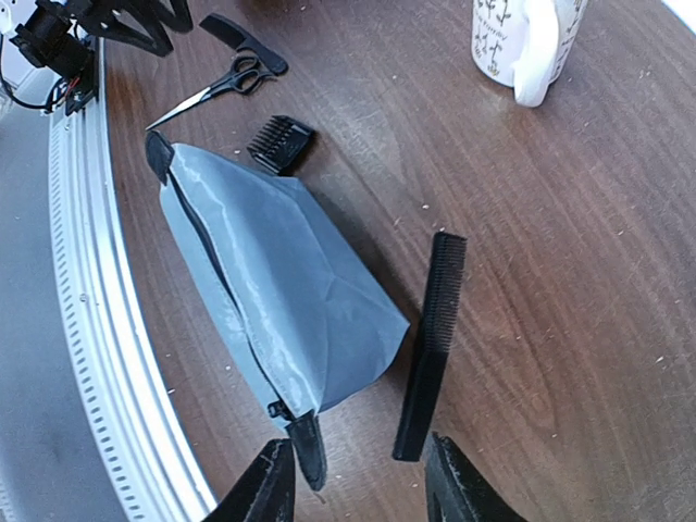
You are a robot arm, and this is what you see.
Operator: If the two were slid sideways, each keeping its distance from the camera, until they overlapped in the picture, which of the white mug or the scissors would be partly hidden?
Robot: The scissors
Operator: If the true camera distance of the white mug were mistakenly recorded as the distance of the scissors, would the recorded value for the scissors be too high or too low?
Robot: Too low
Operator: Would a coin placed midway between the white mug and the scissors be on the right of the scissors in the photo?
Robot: Yes
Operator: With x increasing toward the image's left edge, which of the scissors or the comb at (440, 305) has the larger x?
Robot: The scissors
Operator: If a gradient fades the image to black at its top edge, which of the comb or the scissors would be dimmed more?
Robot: The scissors
